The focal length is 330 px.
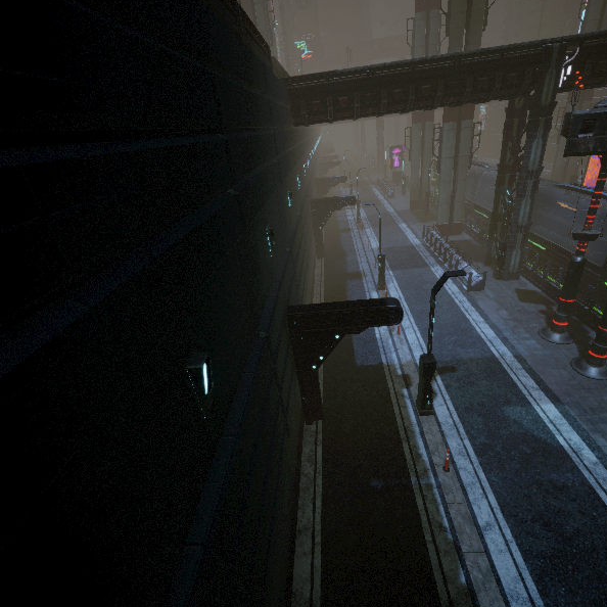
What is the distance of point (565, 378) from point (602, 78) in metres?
14.5

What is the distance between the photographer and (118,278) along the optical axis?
2.66 metres

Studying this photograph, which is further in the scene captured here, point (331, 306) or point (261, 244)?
point (331, 306)

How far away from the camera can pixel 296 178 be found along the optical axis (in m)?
19.4

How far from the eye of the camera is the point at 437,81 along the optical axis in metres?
16.0

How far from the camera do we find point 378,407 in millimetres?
12852

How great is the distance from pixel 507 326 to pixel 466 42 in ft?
66.8

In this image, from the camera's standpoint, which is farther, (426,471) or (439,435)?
(439,435)

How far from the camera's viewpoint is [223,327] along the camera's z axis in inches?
212

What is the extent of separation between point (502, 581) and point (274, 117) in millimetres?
14741

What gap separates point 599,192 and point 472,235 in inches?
648

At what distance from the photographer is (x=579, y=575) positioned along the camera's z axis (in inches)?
296

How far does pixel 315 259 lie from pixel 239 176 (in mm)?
22243

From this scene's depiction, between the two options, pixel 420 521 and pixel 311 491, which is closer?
pixel 420 521

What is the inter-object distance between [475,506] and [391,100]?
17.5 metres

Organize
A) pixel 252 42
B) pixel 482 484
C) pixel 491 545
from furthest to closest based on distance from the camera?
pixel 252 42, pixel 482 484, pixel 491 545

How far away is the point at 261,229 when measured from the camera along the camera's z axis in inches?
345

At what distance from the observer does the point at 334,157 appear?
62.9m

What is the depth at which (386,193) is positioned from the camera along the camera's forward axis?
48149mm

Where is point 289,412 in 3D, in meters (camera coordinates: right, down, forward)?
(-0.40, 3.16, 9.48)

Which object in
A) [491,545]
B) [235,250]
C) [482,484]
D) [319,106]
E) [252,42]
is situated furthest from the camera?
[319,106]

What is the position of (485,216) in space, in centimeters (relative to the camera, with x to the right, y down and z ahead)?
(1597, -764, 2836)

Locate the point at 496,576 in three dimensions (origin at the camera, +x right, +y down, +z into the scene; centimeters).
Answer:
(465, 661, 774)
